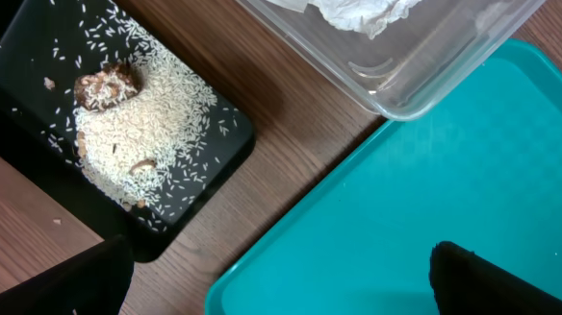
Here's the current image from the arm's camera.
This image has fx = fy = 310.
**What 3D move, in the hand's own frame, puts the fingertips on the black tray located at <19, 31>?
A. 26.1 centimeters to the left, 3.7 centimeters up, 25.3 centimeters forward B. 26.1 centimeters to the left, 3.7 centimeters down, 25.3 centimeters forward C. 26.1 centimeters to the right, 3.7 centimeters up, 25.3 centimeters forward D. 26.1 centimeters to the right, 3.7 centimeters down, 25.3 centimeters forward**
A

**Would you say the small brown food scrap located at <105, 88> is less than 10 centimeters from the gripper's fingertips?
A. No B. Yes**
A

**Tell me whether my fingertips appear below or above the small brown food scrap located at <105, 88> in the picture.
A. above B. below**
B

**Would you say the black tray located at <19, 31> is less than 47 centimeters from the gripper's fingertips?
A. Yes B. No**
A

